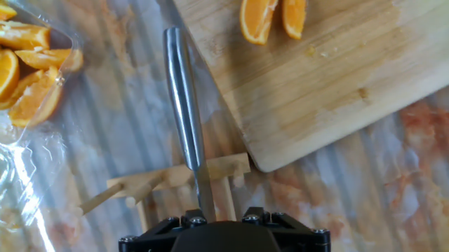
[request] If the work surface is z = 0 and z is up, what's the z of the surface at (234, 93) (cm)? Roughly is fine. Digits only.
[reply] 2
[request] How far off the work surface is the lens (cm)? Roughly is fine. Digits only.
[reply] 36
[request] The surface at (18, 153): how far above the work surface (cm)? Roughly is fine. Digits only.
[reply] 0
